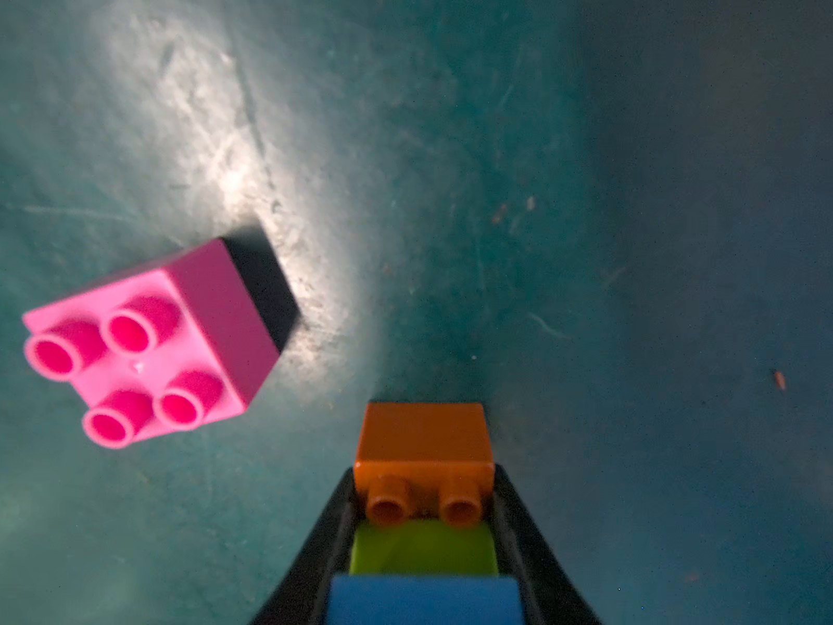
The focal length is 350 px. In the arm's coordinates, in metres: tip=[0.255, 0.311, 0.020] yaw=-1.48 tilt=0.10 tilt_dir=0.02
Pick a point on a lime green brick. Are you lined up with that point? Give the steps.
Lime green brick: pixel (421, 548)
Spot straight below the gripper: (430, 472)
Error right in the picture ≈ -0.004 m
Error up in the picture ≈ 0.010 m (measured parallel to the ground, though from here the point appears below the landing spot)
Picture right, in the arm's axes = (cos(yaw), sin(yaw)) = (cos(-1.48), sin(-1.48)) = (0.091, -0.996)
Picture up, in the arm's axes = (-sin(yaw), cos(yaw)) = (0.996, 0.091)
Move = error right × picture right + error up × picture up = -0.004 × (0.091, -0.996) + 0.010 × (0.996, 0.091) = (0.010, 0.005) m
New position = tip + move = (0.255, 0.311) + (0.010, 0.005) = (0.265, 0.316) m
Length of the move = √(0.010² + 0.005²) = 0.011 m
Lined up (within 0.02 m)? 0.011 < 0.02, so yes
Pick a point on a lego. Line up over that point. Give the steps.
Lego: pixel (161, 348)
Spot straight below the gripper: (430, 472)
Error right in the picture ≈ -0.054 m
Error up in the picture ≈ 0.049 m
Picture right, in the arm's axes = (cos(yaw), sin(yaw)) = (cos(-1.48), sin(-1.48)) = (0.091, -0.996)
Picture up, in the arm's axes = (-sin(yaw), cos(yaw)) = (0.996, 0.091)
Move = error right × picture right + error up × picture up = -0.054 × (0.091, -0.996) + 0.049 × (0.996, 0.091) = (0.044, 0.058) m
New position = tip + move = (0.255, 0.311) + (0.044, 0.058) = (0.299, 0.369) m
Length of the move = √(0.044² + 0.058²) = 0.073 m
Lined up before moving (within 0.02 m)? 0.073 ≥ 0.02, so no
